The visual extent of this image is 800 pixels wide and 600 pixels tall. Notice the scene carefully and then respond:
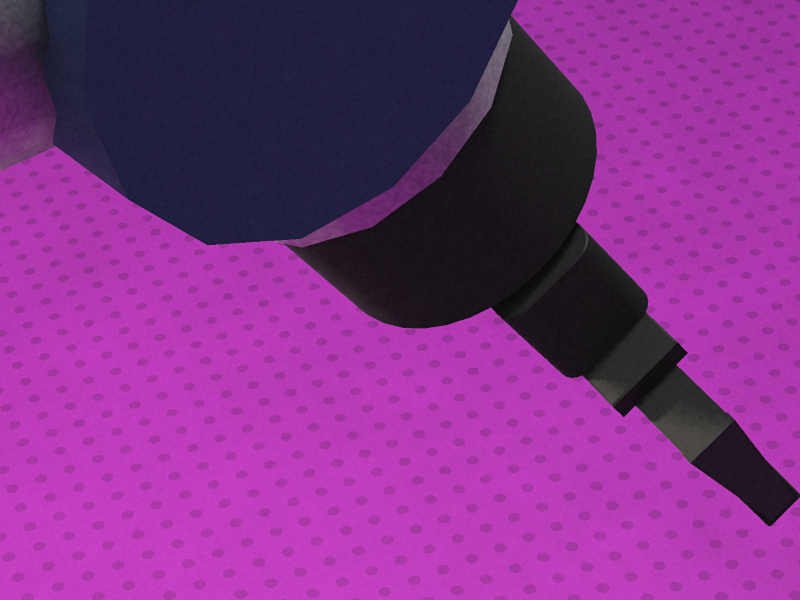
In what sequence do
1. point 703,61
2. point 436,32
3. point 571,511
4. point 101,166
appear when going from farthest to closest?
1. point 703,61
2. point 571,511
3. point 436,32
4. point 101,166

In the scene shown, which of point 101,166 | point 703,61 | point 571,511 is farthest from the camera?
point 703,61

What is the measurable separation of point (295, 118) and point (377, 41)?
2.1 cm

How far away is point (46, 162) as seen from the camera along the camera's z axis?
1.297 meters

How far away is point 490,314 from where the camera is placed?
3.806 feet

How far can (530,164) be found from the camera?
0.438 metres

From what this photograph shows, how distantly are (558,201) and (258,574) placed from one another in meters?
0.600

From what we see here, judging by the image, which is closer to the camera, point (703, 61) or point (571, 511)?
point (571, 511)

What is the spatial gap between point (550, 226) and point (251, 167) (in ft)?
0.308

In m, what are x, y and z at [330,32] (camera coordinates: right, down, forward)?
(-0.012, -0.046, 0.371)

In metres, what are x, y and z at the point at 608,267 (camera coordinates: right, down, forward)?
(0.045, -0.007, 0.458)

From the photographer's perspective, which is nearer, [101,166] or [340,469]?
[101,166]

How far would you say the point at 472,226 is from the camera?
0.436 metres

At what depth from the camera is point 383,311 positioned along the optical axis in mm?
460

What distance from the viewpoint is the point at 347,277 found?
44.9 centimetres

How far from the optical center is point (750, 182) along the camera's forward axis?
124.0 centimetres

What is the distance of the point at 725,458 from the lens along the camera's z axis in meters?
0.466

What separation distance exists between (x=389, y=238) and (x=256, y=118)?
7.0cm

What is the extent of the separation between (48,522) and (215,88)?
725 mm

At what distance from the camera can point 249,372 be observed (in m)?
1.134

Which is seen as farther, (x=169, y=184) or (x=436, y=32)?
(x=436, y=32)

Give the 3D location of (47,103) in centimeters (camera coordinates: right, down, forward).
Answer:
(-5.8, -3.2, 35.4)

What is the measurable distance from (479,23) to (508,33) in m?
0.031
